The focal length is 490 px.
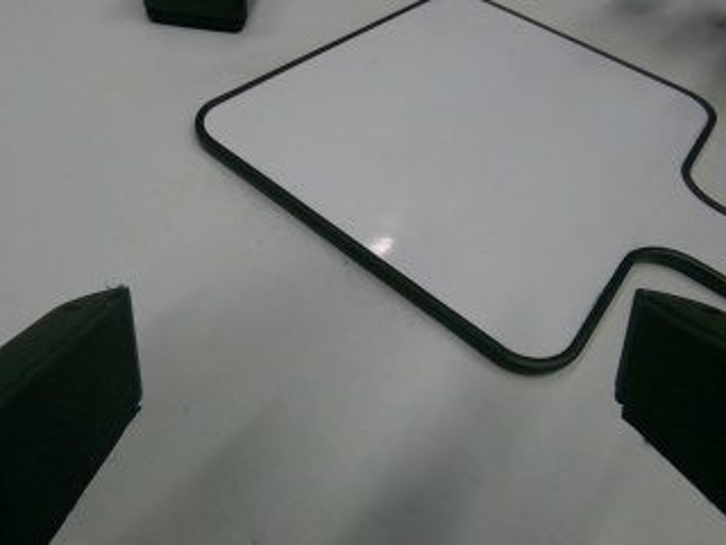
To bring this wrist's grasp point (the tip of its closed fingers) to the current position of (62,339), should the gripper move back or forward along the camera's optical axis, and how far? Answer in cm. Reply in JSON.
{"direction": "back", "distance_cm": 4.7}

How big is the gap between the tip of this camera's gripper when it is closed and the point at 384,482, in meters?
0.047

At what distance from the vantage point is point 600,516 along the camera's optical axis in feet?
0.420

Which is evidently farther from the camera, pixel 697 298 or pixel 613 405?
pixel 697 298

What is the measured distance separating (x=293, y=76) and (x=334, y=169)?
0.208 ft

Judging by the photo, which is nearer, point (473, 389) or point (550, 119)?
point (473, 389)

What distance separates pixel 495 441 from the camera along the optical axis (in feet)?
0.444

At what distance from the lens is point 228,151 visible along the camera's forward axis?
183mm

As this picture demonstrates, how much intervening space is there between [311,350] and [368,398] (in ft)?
0.070

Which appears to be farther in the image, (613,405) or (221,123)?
(221,123)

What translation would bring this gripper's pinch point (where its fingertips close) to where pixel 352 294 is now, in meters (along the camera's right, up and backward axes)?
(-0.006, 0.001, -0.043)

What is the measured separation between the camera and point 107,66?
0.691ft

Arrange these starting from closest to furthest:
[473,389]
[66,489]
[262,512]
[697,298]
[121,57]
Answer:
[66,489] < [262,512] < [473,389] < [697,298] < [121,57]

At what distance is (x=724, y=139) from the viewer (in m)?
0.244

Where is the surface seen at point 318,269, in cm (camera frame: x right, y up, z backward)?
(-1.5, 0.1, -16.1)

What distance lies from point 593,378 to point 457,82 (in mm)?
149

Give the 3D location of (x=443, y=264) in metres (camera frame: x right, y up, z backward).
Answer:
(0.026, 0.003, -0.166)

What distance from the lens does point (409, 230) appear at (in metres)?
0.173

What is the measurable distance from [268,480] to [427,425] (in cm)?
4.4

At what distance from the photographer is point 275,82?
8.46 inches

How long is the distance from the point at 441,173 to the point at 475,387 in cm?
8.7

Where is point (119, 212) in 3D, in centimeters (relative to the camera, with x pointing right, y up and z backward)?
(-8.3, 2.0, -16.3)

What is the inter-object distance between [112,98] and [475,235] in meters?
0.157

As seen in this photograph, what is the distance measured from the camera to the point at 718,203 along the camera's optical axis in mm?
206

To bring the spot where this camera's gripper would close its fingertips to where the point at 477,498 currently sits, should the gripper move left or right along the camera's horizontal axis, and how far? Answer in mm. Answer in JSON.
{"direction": "right", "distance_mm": 26}

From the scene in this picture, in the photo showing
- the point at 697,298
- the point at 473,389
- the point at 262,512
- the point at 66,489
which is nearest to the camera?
the point at 66,489

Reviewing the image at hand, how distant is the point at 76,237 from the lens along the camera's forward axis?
15.4 cm
